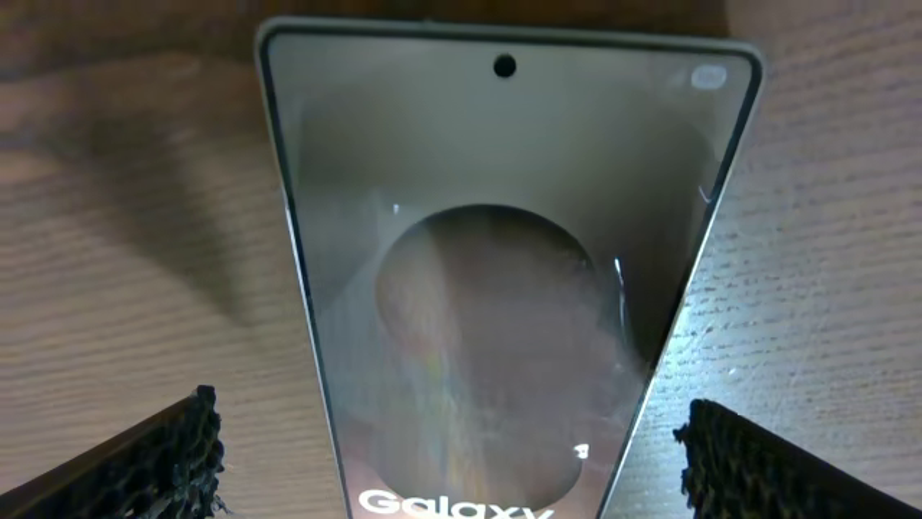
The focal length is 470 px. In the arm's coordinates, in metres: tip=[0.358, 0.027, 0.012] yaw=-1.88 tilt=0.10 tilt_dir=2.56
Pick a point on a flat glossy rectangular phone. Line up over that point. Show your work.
Flat glossy rectangular phone: at (503, 289)
Where the gripper would land: (462, 368)
Offset right in the image ≈ 0.009 m
Offset up in the image ≈ 0.023 m
Image right, in the arm's axes = (cos(yaw), sin(yaw)) = (cos(-1.88), sin(-1.88)) = (-0.304, -0.953)
Image up, in the arm's axes = (-sin(yaw), cos(yaw)) = (0.953, -0.304)
Move = offset right × image right + offset up × image up = 0.009 × (-0.304, -0.953) + 0.023 × (0.953, -0.304) = (0.019, -0.016) m
Goal = tip + move = (0.358, 0.027) + (0.019, -0.016) = (0.377, 0.011) m
Distance to move = √(0.019² + (-0.016)²) = 0.025 m
Already lined up (within 0.02 m)? 0.025 ≥ 0.02, so no
